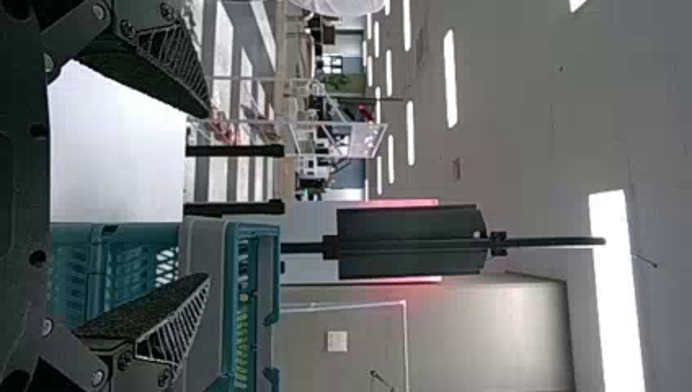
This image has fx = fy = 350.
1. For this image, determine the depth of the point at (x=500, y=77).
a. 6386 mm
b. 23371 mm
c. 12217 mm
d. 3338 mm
d.
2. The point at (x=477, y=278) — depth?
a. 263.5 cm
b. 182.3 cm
a.
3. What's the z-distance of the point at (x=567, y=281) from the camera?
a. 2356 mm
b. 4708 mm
a.
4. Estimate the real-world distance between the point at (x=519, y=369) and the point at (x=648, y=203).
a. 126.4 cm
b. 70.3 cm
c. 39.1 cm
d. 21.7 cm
a.
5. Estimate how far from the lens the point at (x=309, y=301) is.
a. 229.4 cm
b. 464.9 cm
a.
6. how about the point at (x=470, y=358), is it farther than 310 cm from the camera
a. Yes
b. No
b.
